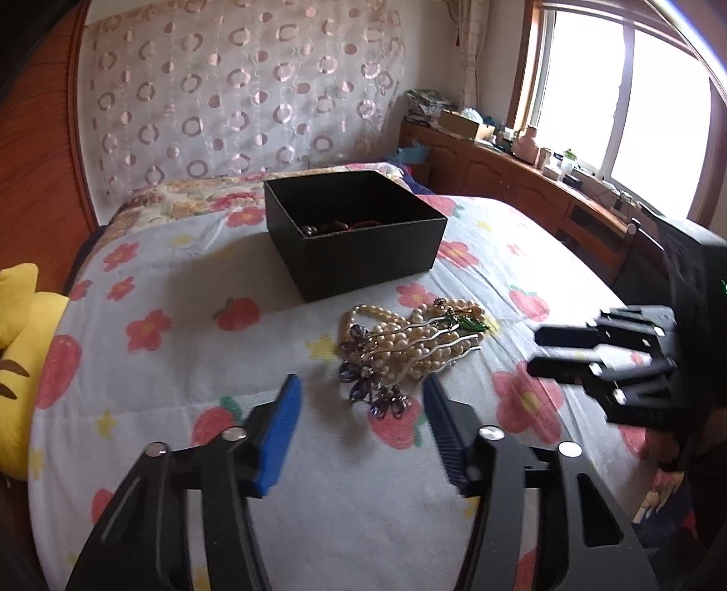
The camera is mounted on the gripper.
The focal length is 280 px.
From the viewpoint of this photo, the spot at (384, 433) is 14.4 cm away.
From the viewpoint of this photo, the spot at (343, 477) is 12.4 cm away.
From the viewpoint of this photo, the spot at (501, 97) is 141.1 cm away.
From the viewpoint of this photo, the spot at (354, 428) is 14.5 cm away.
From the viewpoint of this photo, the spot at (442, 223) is 22.3 cm away.
